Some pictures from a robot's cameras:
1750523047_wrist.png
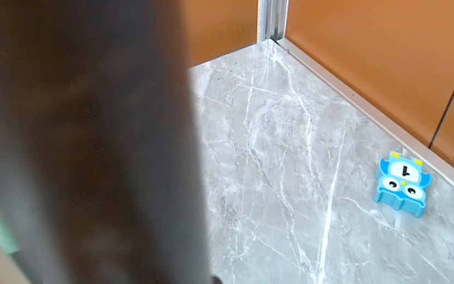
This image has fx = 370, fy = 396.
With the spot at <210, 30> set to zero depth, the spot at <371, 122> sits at -12 centimetres.
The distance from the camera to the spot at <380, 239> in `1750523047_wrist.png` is 46 centimetres.
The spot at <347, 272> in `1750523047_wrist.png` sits 43 centimetres from the camera.
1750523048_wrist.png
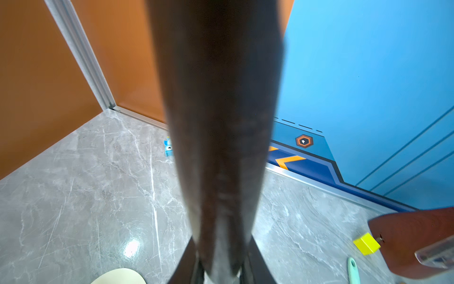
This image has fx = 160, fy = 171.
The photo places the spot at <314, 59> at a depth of 33 centimetres.
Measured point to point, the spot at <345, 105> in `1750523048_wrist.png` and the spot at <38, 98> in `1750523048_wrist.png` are 84 centimetres apart.
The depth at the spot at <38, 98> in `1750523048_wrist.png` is 48 centimetres.
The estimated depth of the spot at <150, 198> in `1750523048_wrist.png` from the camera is 42 centimetres.
